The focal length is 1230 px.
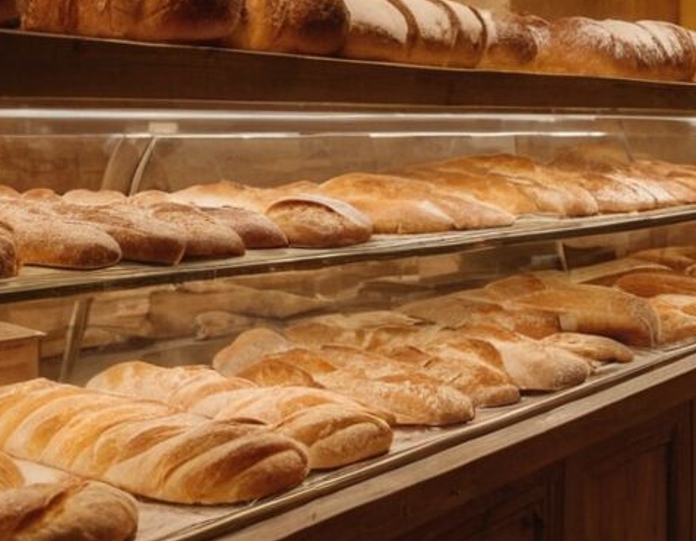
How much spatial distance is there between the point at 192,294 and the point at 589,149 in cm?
170

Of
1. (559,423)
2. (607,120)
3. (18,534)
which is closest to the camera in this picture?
(18,534)

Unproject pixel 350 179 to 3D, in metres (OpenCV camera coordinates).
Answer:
(0.01, -0.22, 2.99)

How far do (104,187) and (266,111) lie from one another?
15.1 inches

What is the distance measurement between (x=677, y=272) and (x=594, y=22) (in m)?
1.00

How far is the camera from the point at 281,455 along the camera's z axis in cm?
202

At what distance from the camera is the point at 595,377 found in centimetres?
290

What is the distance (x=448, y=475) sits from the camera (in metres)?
2.20

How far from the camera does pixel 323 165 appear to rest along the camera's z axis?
3.04 metres

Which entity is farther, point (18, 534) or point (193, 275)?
point (193, 275)

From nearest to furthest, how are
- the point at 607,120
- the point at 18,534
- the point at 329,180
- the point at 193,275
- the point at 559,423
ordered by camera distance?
the point at 18,534
the point at 193,275
the point at 559,423
the point at 329,180
the point at 607,120

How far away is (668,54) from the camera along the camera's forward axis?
156 inches

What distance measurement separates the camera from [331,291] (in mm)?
3165

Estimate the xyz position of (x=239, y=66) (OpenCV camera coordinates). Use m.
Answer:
(-0.18, -0.35, 2.11)

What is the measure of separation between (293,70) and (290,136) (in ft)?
2.11

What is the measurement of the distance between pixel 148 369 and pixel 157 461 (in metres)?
0.54

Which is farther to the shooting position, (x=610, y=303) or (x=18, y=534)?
(x=610, y=303)

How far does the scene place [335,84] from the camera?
230 cm

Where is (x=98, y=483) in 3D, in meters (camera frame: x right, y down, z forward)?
(-0.36, 0.31, 1.92)

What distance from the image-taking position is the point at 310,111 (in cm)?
248

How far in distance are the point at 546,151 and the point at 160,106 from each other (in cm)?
207

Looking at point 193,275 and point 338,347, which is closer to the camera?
point 193,275

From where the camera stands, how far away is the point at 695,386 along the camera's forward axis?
3095 millimetres
